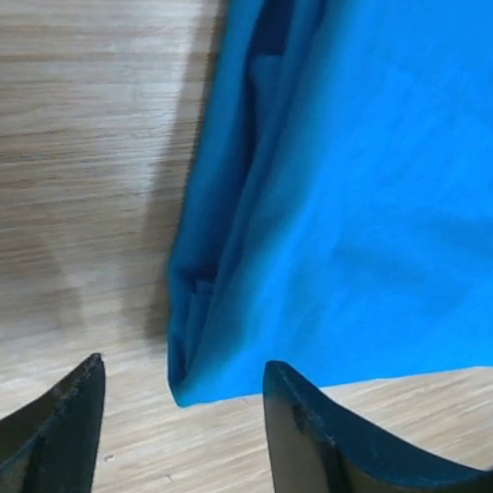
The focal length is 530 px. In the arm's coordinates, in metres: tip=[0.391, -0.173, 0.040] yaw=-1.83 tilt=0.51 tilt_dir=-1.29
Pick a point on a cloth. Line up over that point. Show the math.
Cloth: at (408, 189)
Spot straight below the gripper: (150, 313)
Offset right in the image: about 0.075 m
Offset up in the image: about 0.036 m
Image right, in the arm's axes = (cos(yaw), sin(yaw)) = (cos(-1.83), sin(-1.83)) = (-0.256, -0.967)
Image up, in the arm's axes = (-sin(yaw), cos(yaw)) = (0.967, -0.256)
Move = offset right * image right + offset up * image up = 0.075 * (-0.256, -0.967) + 0.036 * (0.967, -0.256) = (0.016, -0.082) m
Target = tip + move = (0.391, -0.173) + (0.016, -0.082) = (0.407, -0.255) m
Distance to move = sqrt(0.016^2 + (-0.082)^2) = 0.084 m
Already lined up (within 0.02 m)? 0.084 >= 0.02, so no
